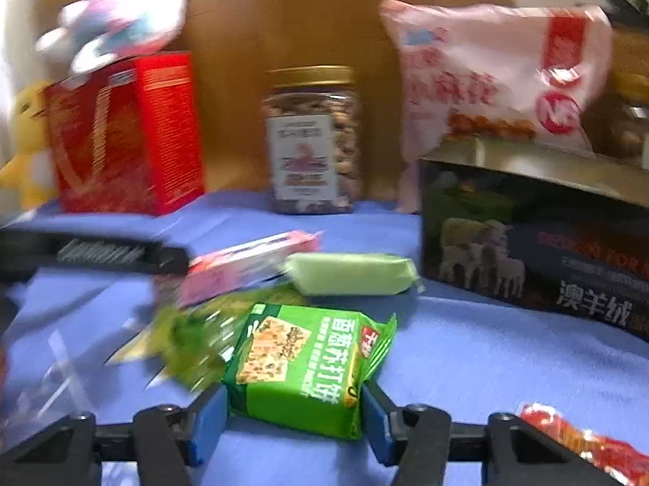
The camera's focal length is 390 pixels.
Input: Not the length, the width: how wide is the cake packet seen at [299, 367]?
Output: 50 millimetres.
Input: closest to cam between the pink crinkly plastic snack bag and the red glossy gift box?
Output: The pink crinkly plastic snack bag.
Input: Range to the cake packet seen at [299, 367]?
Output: 136 millimetres.
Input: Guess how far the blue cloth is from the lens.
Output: 179 millimetres.
